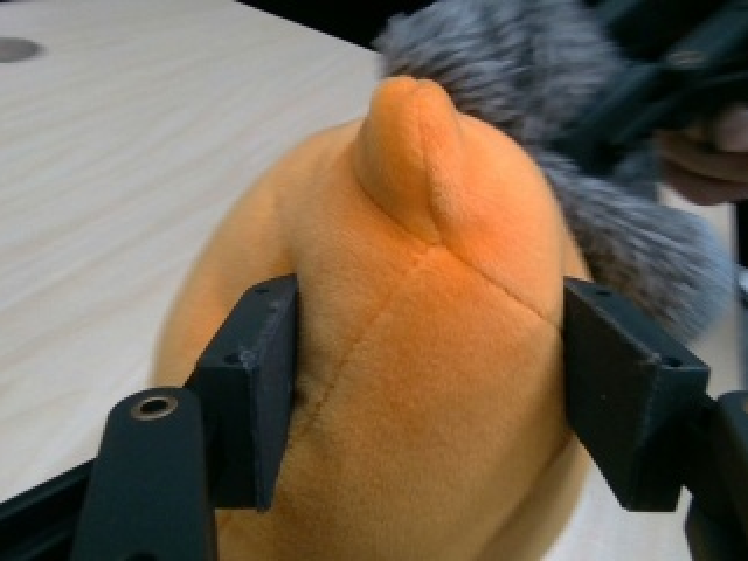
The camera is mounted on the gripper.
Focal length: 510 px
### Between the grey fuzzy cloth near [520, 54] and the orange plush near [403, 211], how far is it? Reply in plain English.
Straight-line distance, the orange plush near [403, 211] to the grey fuzzy cloth near [520, 54]: 6.6 cm.

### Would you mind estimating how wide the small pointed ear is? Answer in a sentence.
The small pointed ear is roughly 1.9 cm across.

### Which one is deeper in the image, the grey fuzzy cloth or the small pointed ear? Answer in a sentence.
Of the small pointed ear and the grey fuzzy cloth, the one sitting further away is the grey fuzzy cloth.

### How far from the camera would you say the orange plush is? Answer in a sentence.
The orange plush is at a depth of 8.5 cm.

